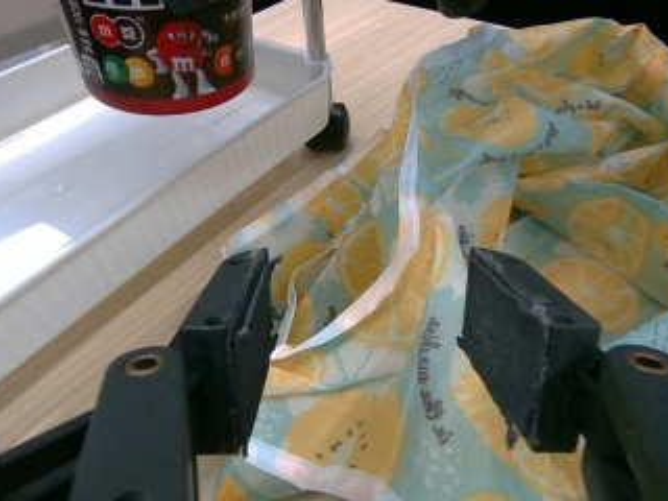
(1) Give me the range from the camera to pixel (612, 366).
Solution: Around 6.4cm
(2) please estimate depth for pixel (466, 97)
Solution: Around 21.4cm
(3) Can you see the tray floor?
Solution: Yes
